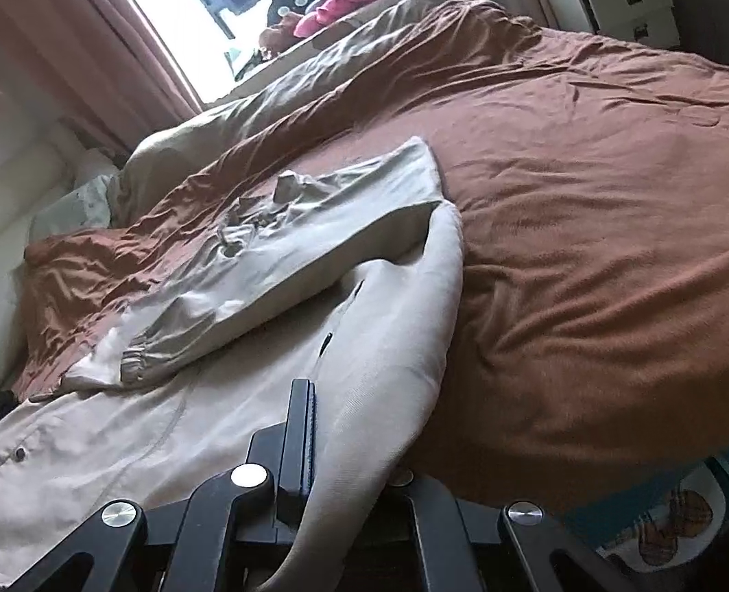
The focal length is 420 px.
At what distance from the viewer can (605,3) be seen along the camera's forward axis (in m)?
1.027

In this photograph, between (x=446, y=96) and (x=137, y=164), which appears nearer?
(x=446, y=96)

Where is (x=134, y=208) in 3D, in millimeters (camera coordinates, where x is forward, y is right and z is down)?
(1289, -770, -294)

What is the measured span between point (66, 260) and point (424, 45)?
1.149 m

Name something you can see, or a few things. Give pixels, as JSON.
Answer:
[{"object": "sheet", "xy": [679, 514]}]

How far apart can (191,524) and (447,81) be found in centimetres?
80.9

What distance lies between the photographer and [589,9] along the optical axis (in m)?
1.068

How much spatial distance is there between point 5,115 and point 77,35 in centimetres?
51.4

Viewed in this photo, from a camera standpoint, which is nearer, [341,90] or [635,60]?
[635,60]

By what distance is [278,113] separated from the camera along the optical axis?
1.163m

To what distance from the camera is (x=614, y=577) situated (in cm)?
5.1

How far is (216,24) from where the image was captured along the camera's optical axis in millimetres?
2153

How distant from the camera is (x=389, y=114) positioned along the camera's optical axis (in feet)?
2.676

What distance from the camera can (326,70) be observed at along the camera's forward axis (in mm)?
1078

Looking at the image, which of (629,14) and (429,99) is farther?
(629,14)

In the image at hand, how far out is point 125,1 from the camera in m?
1.326

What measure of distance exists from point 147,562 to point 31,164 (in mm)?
2138

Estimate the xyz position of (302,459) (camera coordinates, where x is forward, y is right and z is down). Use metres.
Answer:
(0.085, -0.012, 0.034)
